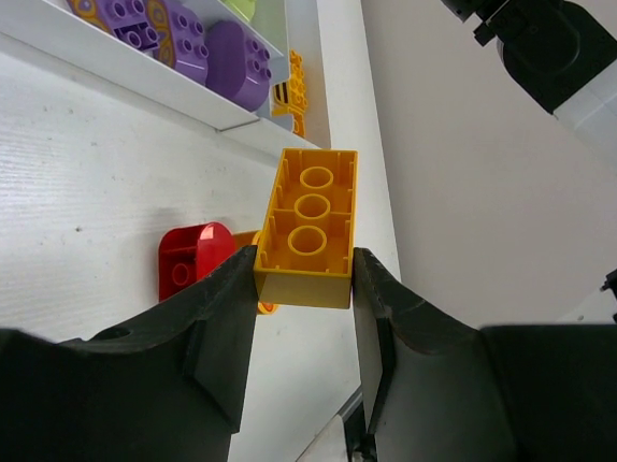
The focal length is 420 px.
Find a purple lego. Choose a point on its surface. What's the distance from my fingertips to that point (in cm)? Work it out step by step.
Where the fingertips would meet: pixel (311, 256), depth ≈ 14.9 cm
Purple lego: pixel (238, 58), depth ≈ 30.8 cm
Forward = object depth − fingertip depth = 30.8 − 14.9 = 15.9 cm
Right of the fingertips ≈ -6.0 cm
Down from the fingertips ≈ -12.8 cm
Distance = √(forward² + right² + down²) = √(15.9² + (-6.0)² + (-12.8)²) = 21.3 cm
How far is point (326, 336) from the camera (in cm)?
46.2
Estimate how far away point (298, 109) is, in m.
0.428
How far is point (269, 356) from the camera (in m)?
0.355
